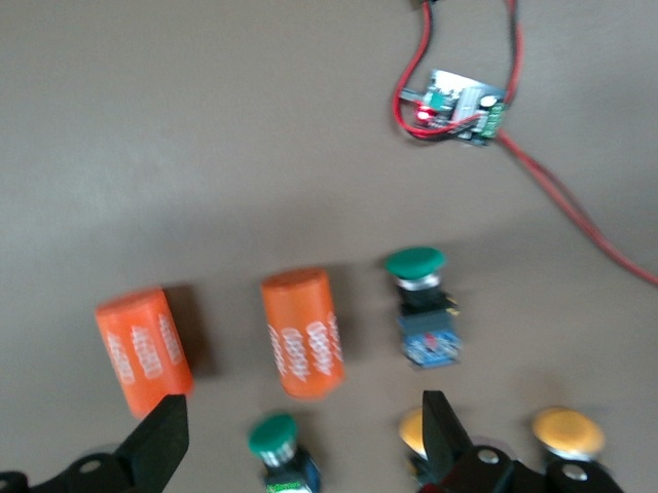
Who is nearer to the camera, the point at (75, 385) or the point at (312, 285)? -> point at (312, 285)
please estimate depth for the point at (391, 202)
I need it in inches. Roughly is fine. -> 11
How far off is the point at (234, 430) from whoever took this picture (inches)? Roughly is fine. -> 13
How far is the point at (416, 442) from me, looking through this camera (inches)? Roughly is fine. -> 11
